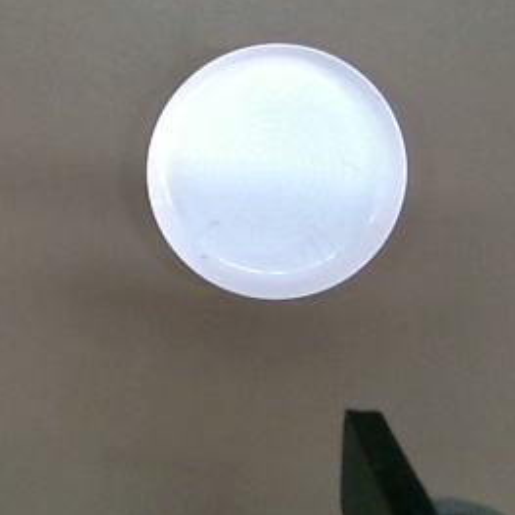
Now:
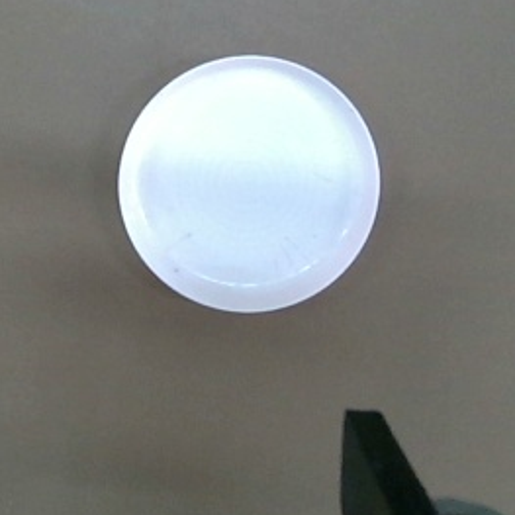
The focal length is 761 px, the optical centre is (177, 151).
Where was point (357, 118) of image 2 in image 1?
[384, 106]
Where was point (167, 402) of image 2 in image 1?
[194, 389]
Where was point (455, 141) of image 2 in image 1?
[483, 130]
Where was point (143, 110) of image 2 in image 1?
[172, 97]
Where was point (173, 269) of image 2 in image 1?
[200, 256]
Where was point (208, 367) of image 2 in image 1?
[235, 354]
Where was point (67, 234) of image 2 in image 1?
[96, 221]
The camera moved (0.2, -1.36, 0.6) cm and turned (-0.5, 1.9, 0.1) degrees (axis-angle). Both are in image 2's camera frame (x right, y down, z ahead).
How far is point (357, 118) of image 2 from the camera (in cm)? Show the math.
Same point in image 1: (384, 106)
Lens distortion: small
Corrected for the turn = (384, 106) rotated by (0.5, -1.9, -0.1) degrees = (357, 99)
Shift in y = 99 − 118 = -19 px
Pixels from centre = 99 − 151 = -52 px
Depth = (focal length × move down − pixels from centre × move ahead) / shift = (761 × (-1.36) − (-52) × 0.6) / (-19) = (-1034.96 − (-31.2)) / (-19) = -1003.76 / (-19) = 52.8 cm
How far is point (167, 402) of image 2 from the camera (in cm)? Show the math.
Same point in image 1: (194, 389)
Lens distortion: small
Corrected for the turn = (194, 389) rotated by (0.5, -1.9, -0.1) degrees = (169, 382)
Shift in y = 382 − 402 = -20 px
Pixels from centre = 382 − 151 = 231 px
Depth = (focal length × move down − pixels from centre × move ahead) / shift = (761 × (-1.36) − 231 × 0.6) / (-20) = (-1034.96 − 138.6) / (-20) = -1173.56 / (-20) = 58.7 cm
